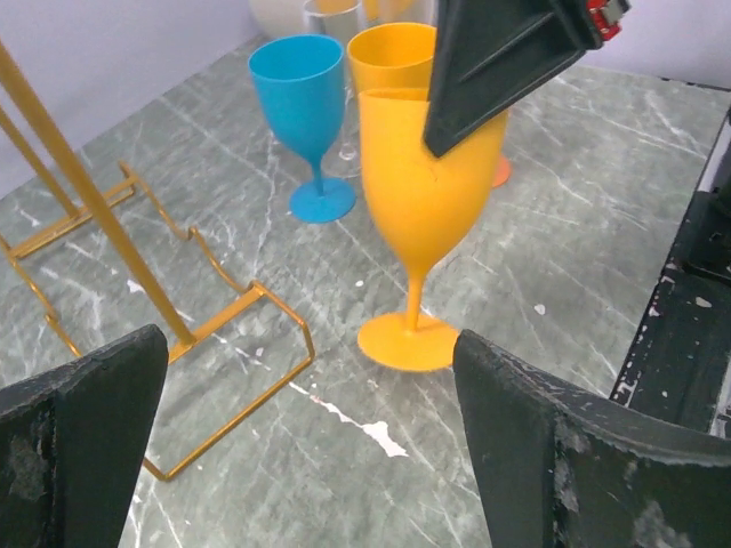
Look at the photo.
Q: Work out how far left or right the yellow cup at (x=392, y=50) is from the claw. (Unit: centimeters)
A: Probably 6.1 cm to the right.
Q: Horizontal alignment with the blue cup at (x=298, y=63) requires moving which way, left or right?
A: Left, as far as I can tell.
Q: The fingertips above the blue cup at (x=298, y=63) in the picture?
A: No.
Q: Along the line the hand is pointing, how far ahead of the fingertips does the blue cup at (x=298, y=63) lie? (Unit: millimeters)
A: Close to 367 mm.
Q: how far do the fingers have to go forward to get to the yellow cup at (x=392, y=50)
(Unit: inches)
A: I'd say 14.6 in.
